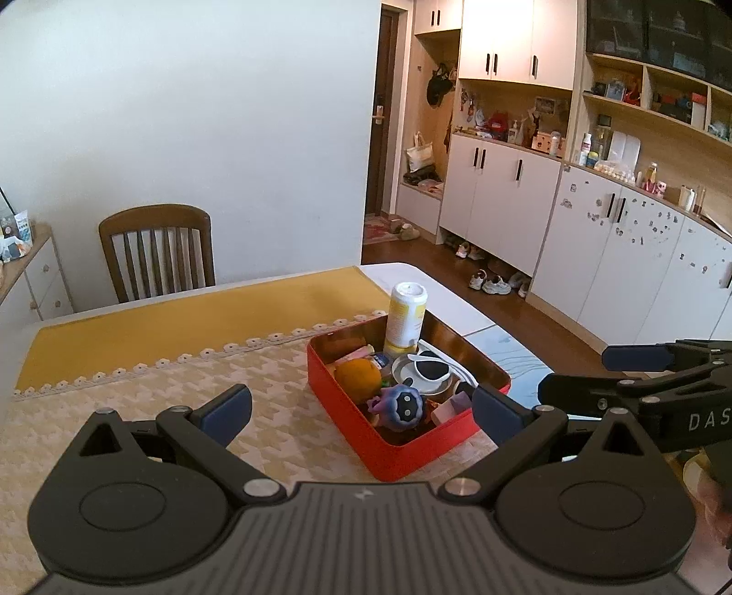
Q: distance between the spot at (201, 231) and the spot at (84, 286)?
(A) 0.15 metres
(B) 0.57 metres
(C) 0.29 metres
(D) 0.08 metres
=> B
Distance from camera to the spot at (432, 31): does it exceed 3.3 metres?
(A) No
(B) Yes
=> A
the camera and the spot at (481, 570) less than 0.02 metres apart?
(A) No
(B) Yes
=> A
Give me the depth of the spot at (201, 231).
(A) 0.98 metres
(B) 0.52 metres
(C) 1.83 metres
(D) 0.28 metres
=> A
Work out how far the spot at (84, 286) is from the camera's viewpoint.
(A) 0.62 metres
(B) 0.98 metres
=> B
